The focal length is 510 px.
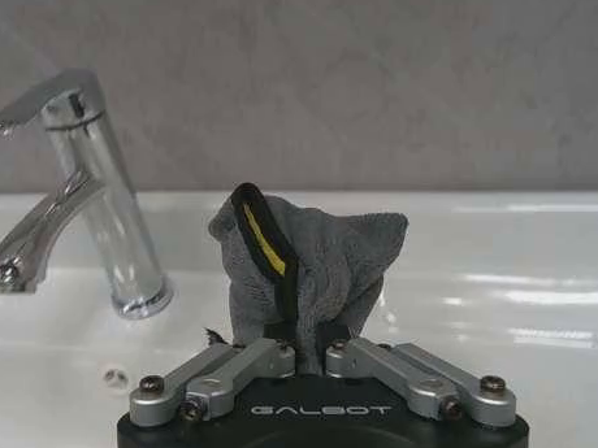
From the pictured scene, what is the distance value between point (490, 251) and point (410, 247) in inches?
2.24

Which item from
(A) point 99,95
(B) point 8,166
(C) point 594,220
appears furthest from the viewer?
(B) point 8,166

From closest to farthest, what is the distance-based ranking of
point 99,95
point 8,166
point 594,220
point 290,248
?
point 290,248, point 99,95, point 594,220, point 8,166

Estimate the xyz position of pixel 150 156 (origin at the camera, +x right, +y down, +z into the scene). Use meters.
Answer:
(-0.126, -0.057, 0.424)

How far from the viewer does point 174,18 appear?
0.361 metres

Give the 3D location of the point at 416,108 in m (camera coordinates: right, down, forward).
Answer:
(0.084, -0.083, 0.369)

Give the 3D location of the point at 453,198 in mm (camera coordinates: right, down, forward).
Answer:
(116, -20, 388)

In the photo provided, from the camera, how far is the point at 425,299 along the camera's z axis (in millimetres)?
373

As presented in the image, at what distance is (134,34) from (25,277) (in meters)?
0.201

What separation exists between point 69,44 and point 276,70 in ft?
0.536

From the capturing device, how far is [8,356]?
39.6 centimetres

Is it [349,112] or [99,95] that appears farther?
[349,112]

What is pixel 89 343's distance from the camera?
1.275ft

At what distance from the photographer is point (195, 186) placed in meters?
0.432

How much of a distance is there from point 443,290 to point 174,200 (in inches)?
8.91

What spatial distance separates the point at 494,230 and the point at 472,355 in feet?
0.307

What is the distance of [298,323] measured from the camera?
0.634 ft

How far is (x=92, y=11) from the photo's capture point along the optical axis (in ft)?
1.201

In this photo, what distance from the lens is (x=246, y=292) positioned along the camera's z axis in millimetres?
206

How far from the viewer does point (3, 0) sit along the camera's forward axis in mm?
372

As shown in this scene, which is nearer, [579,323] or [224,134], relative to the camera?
[579,323]

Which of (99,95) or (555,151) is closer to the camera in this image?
(99,95)

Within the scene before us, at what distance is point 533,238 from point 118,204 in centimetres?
29.6
